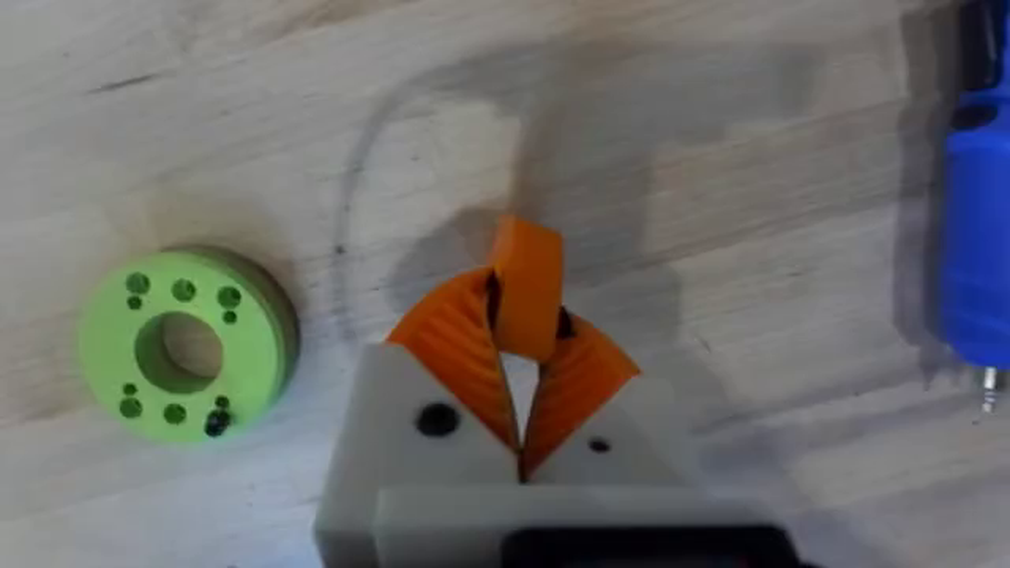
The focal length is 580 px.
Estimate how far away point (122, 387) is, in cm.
25.0
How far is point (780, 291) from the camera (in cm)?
26.9
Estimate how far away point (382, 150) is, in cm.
25.4
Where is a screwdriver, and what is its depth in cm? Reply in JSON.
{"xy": [976, 204], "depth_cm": 23.2}
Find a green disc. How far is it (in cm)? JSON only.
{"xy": [174, 404], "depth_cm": 25.7}
